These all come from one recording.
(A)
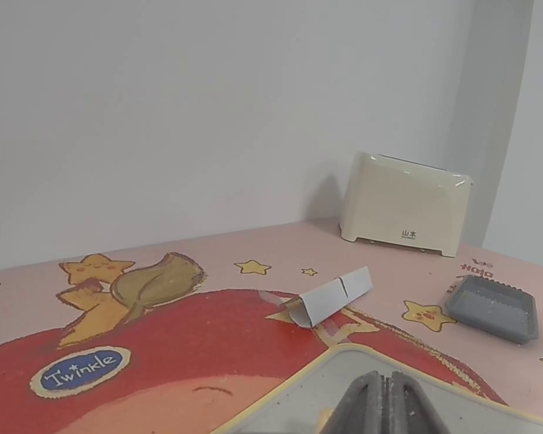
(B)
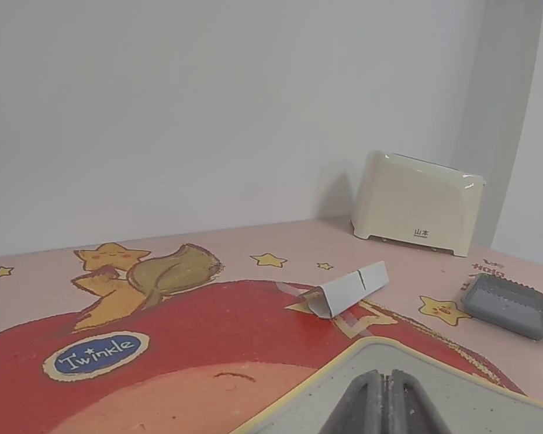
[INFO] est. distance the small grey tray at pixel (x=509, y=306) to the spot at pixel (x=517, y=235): 1033mm.
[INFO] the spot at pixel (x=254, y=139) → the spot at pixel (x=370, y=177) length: 208mm.
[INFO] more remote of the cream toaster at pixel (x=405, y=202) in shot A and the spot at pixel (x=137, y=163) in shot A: The cream toaster at pixel (x=405, y=202) in shot A.
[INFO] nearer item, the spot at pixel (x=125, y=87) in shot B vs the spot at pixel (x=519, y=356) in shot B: The spot at pixel (x=519, y=356) in shot B.
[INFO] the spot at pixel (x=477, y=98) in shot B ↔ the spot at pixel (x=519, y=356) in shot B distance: 1452mm.
